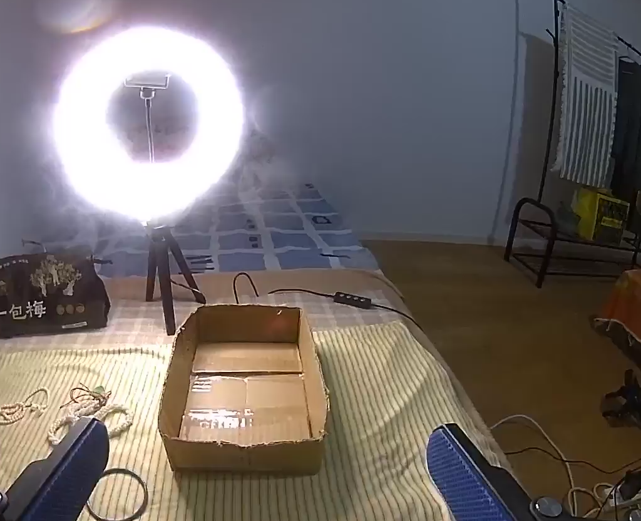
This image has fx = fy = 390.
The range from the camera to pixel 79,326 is 56.0cm.
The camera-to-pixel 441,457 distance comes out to 9.7cm.
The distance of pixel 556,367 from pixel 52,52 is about 208.4cm.
